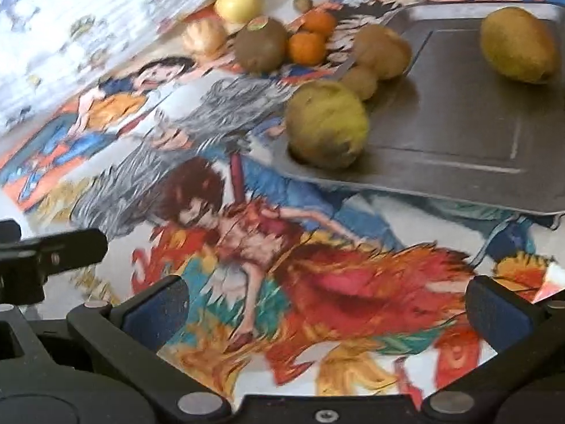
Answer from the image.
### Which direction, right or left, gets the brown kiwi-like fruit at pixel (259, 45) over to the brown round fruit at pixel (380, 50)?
right

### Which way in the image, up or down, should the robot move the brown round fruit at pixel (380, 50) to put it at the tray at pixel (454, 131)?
down

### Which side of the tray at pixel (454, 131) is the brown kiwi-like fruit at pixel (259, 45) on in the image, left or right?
left

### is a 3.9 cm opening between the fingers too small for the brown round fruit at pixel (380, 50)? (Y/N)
Y

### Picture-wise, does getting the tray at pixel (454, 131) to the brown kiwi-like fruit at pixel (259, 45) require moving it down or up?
up

